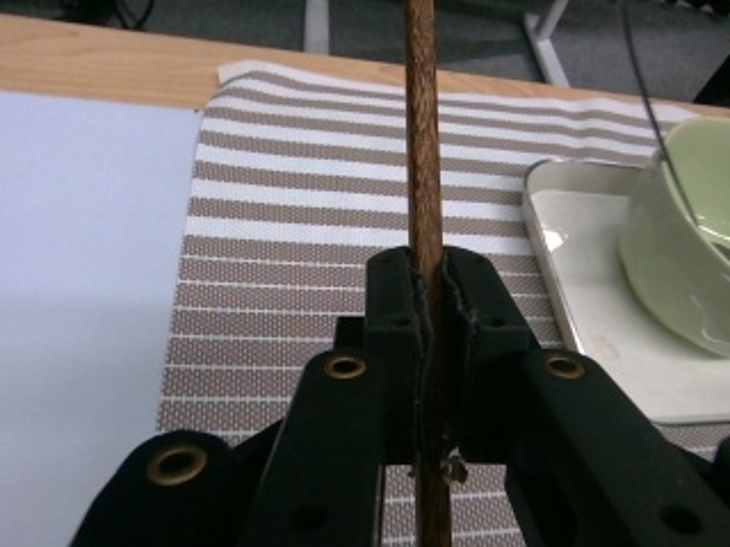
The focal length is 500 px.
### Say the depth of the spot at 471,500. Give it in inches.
It's roughly 7.1 in from the lens.

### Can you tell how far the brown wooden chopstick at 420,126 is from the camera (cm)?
Roughly 10.8 cm.

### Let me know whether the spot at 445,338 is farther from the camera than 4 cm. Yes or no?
yes

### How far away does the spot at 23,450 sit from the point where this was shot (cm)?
I'd say 16.4 cm.

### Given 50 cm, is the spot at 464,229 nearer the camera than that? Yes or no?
yes

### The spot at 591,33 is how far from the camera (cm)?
177.4 cm or so.

